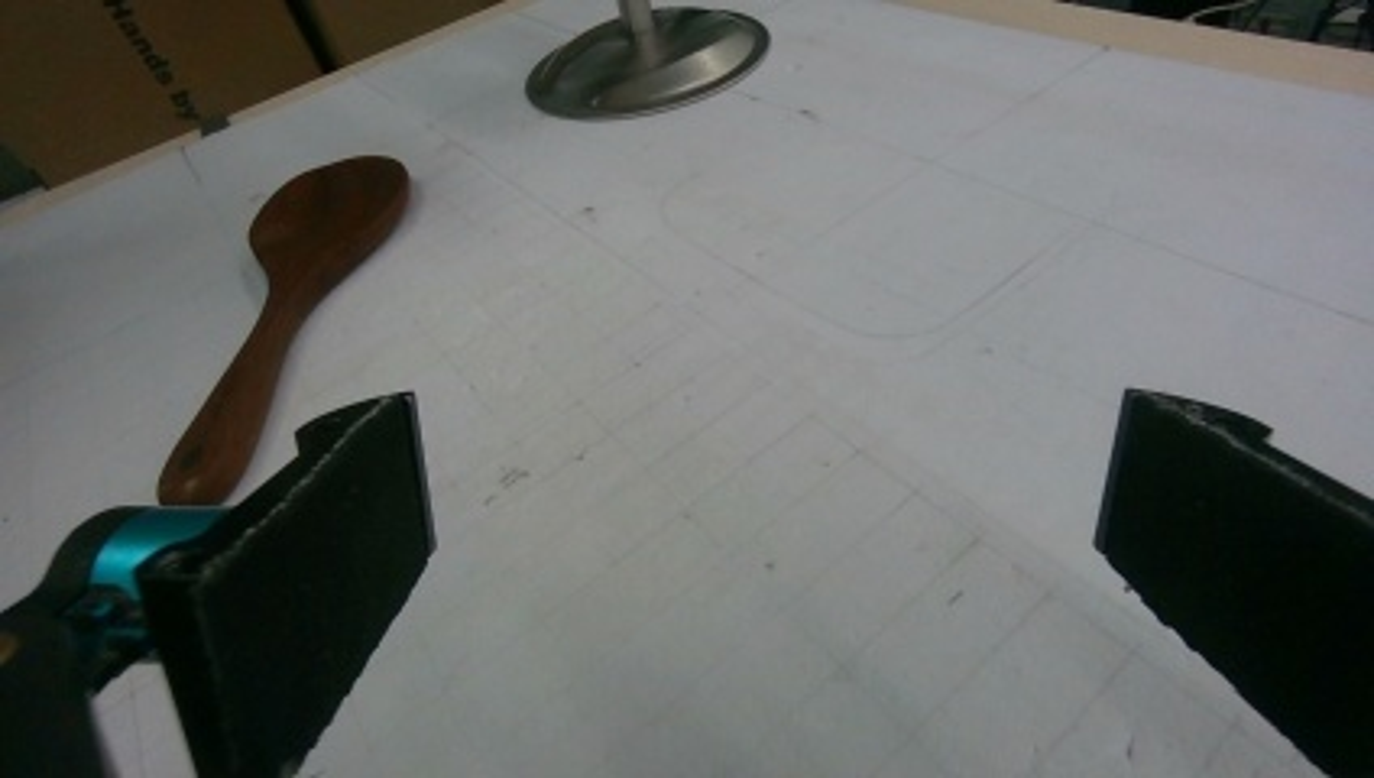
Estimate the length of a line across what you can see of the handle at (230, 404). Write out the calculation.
Real span ≈ 2.1 cm
Opposite edges: (212, 393), (262, 424)
Apparent span = √((262 − 212)² + (424 − 393)²) = 59 px
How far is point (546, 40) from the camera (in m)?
0.478
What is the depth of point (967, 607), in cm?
16.2
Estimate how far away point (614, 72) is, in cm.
39.8
